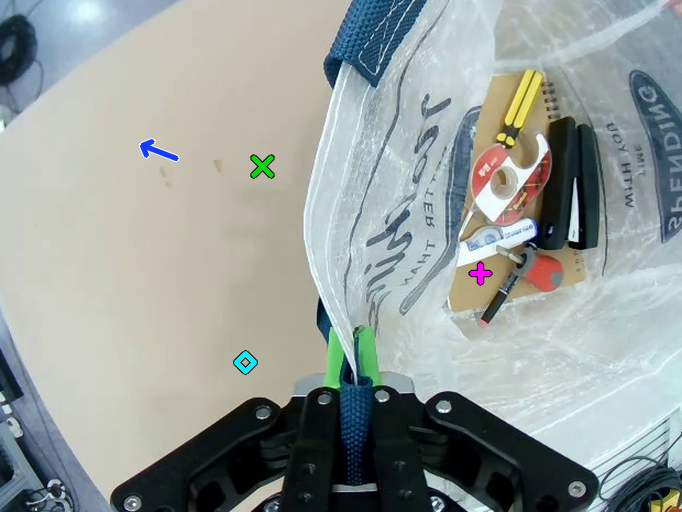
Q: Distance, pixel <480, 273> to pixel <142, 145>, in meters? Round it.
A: 0.35 m
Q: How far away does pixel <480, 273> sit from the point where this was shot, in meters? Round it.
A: 0.34 m
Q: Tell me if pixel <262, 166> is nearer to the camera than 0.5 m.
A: yes
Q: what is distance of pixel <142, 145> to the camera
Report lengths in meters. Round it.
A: 0.36 m
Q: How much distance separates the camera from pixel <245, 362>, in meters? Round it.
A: 0.38 m
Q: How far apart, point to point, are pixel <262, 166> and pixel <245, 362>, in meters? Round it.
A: 0.19 m
